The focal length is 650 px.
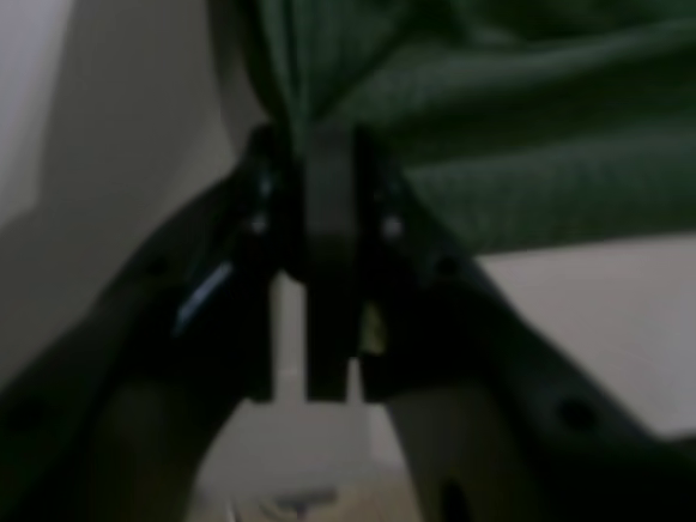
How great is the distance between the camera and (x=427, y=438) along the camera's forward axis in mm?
87

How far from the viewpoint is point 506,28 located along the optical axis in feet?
0.534

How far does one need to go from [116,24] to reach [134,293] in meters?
0.086

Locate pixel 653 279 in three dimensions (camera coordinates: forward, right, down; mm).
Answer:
(214, 96, 5)

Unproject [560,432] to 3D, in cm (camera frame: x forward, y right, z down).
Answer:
(6.3, 2.0, 1.6)

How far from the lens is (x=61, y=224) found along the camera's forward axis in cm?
14.4

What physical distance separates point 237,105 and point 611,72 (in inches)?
4.01

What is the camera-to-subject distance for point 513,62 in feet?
0.532

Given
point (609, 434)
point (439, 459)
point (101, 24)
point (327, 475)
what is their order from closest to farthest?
point (609, 434) < point (439, 459) < point (101, 24) < point (327, 475)

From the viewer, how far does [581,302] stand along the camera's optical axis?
0.203 metres

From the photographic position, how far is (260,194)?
9.6 centimetres

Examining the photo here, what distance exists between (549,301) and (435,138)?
0.066m

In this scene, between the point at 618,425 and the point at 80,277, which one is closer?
the point at 618,425

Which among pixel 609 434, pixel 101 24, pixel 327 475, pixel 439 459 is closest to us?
pixel 609 434

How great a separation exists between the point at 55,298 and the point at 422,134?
95 mm

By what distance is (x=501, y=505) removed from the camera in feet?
0.221

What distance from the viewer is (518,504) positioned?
0.064 m

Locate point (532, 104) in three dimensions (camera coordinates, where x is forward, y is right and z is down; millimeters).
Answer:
(168, 47, -41)

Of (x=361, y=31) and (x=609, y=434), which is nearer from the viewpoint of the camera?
(x=609, y=434)

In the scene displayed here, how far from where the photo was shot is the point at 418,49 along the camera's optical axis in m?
0.153

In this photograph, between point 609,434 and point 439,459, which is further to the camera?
point 439,459

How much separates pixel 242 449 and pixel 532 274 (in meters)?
0.093

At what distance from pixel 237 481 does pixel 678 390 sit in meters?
0.151
